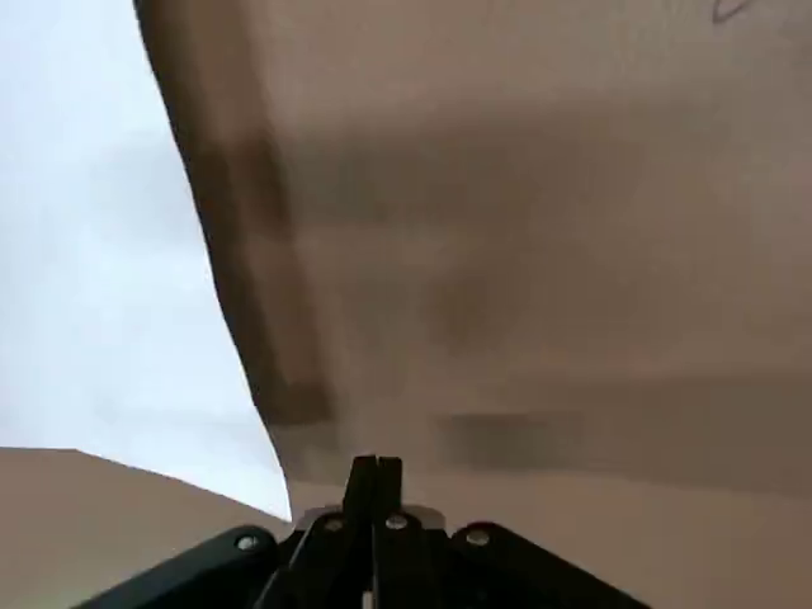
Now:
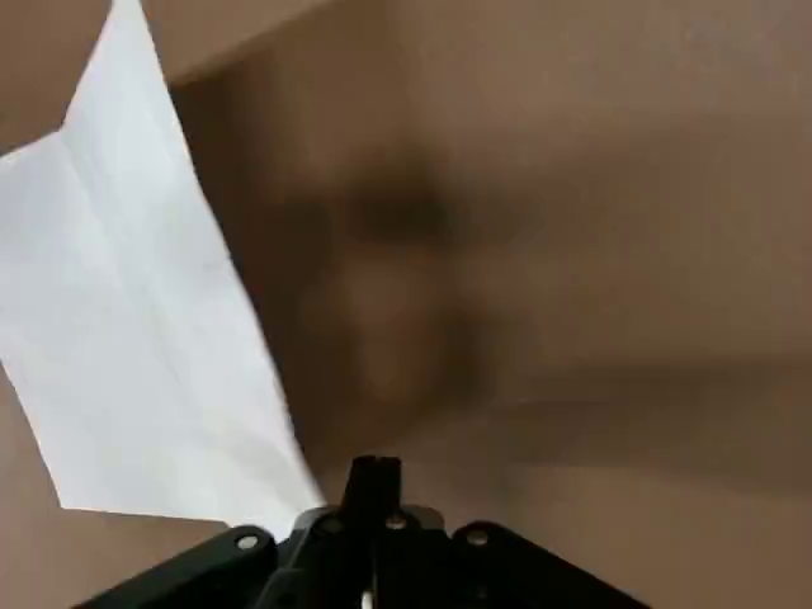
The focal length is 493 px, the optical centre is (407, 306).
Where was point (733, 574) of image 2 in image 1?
[542, 489]
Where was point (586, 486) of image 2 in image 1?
[422, 409]
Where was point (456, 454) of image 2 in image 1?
[304, 377]
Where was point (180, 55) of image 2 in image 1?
out of view
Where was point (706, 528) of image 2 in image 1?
[522, 448]
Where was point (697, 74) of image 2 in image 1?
out of view
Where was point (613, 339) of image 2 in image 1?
[449, 263]
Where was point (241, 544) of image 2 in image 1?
on the gripper
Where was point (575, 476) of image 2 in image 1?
[413, 399]
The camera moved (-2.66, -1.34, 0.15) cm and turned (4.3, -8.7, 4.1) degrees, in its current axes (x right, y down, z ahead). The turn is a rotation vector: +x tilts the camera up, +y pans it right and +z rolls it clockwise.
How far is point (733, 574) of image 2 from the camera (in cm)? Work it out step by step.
In image 1: (542, 489)
Lens distortion: small
Corrected for the turn = (542, 489) rotated by (-4.3, 8.7, -4.1) degrees = (648, 531)
Parallax in x = 648 − 733 = -85 px
Pixels from centre = 648 − 407 = 241 px
Depth = (focal length × move right − pixels from centre × move ahead) ÷ parallax = (493 × (-2.66) − 241 × 0.15) ÷ (-85) = (-1311.38 − 36.15) ÷ (-85) = -1347.53 ÷ (-85) = 15.9 cm
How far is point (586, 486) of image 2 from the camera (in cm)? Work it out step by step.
In image 1: (422, 409)
Lens distortion: small
Corrected for the turn = (422, 409) rotated by (-4.3, 8.7, -4.1) degrees = (508, 446)
Parallax in x = 508 − 586 = -78 px
Pixels from centre = 508 − 407 = 101 px
Depth = (focal length × move right − pixels from centre × move ahead) ÷ parallax = (493 × (-2.66) − 101 × 0.15) ÷ (-78) = (-1311.38 − 15.15) ÷ (-78) = -1326.53 ÷ (-78) = 17.0 cm
